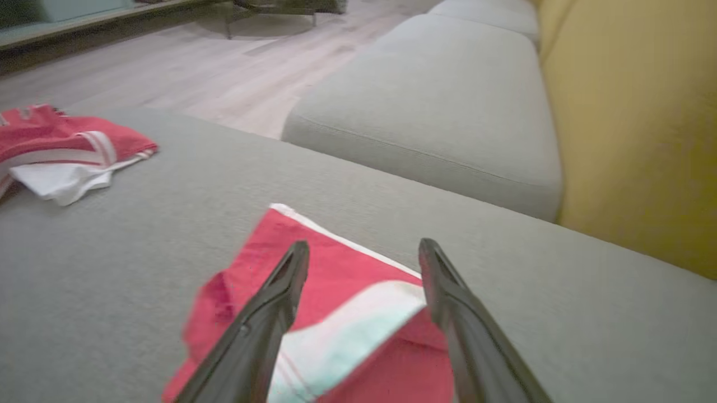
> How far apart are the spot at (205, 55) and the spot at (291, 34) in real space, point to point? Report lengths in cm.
69.8
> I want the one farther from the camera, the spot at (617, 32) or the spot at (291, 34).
spot at (291, 34)
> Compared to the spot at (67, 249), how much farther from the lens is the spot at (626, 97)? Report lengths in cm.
19.4
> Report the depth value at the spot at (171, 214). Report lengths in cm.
27.9
